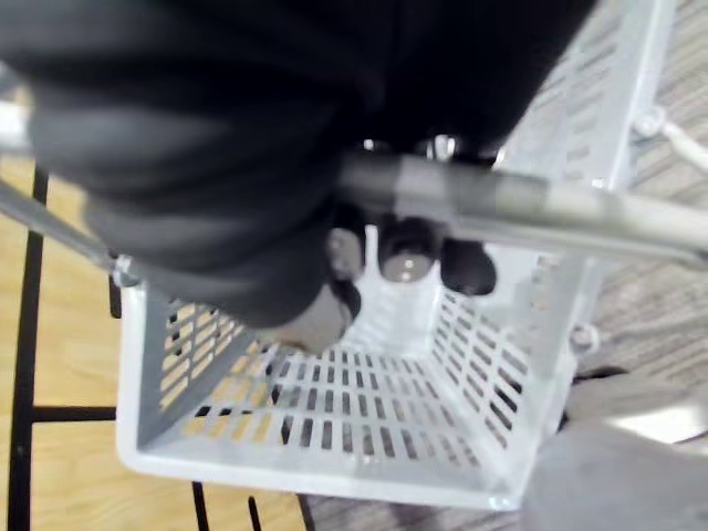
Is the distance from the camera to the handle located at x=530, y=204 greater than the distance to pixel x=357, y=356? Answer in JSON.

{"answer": false}

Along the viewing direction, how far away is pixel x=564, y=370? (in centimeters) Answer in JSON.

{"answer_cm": 18.7}

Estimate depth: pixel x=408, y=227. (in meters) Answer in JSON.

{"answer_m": 0.083}

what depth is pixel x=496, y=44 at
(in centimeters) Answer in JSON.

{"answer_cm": 5.2}

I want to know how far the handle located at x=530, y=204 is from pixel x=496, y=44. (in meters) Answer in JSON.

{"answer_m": 0.035}

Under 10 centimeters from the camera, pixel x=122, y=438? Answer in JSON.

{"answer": false}

